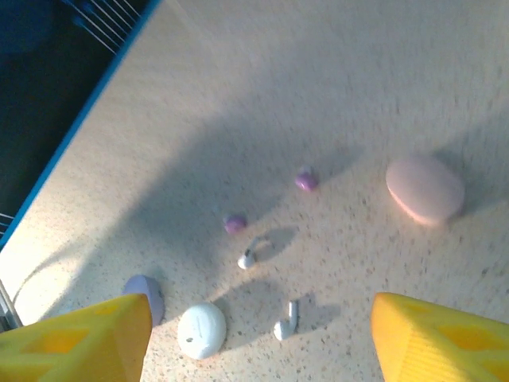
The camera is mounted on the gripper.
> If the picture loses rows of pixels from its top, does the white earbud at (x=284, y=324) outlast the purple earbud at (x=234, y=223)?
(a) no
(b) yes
b
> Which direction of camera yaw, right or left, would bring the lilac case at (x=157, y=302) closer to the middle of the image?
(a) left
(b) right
a
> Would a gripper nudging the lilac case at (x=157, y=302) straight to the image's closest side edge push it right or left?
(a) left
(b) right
a
